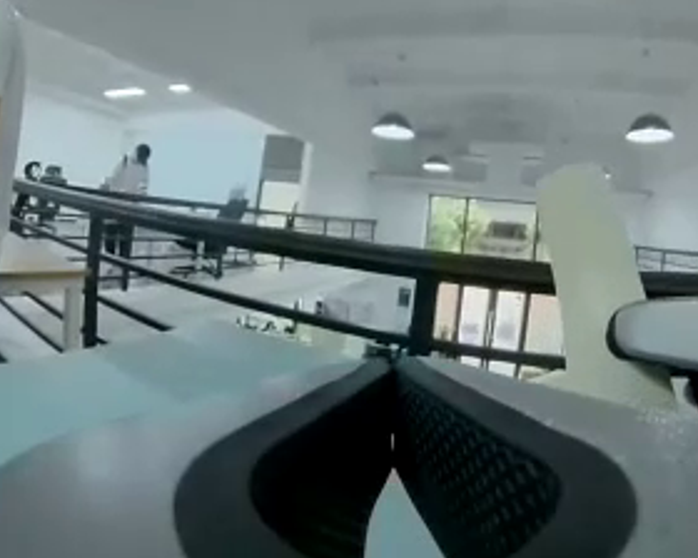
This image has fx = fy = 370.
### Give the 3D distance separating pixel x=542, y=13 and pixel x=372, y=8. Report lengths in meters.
around 1.957 meters

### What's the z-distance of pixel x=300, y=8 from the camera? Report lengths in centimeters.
around 375.7 centimeters

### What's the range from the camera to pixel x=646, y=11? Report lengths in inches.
around 96.4 inches

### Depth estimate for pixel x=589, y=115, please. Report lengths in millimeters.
around 4290 millimeters

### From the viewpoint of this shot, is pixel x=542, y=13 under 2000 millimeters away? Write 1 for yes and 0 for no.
0

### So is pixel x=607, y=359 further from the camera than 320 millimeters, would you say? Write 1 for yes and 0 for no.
0

